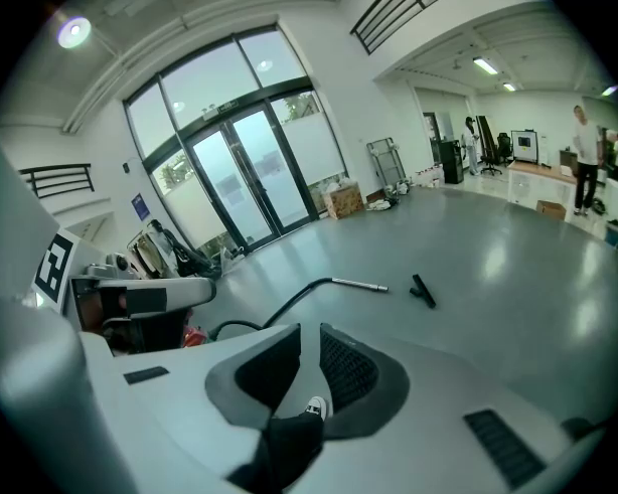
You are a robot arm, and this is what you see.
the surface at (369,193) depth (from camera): 281.4 centimeters
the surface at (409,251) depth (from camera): 128.2 centimeters
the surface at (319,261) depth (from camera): 172.9 centimeters
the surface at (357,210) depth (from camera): 267.9 centimeters
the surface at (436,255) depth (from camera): 108.6 centimeters
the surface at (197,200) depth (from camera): 234.7 centimeters
